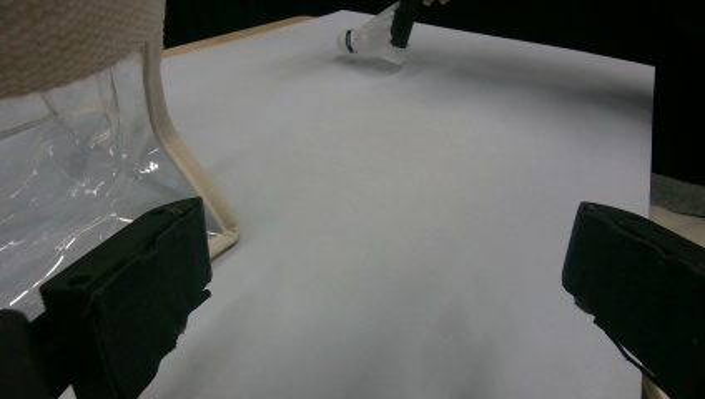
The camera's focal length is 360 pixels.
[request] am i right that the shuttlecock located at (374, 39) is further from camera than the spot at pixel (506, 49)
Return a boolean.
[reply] false
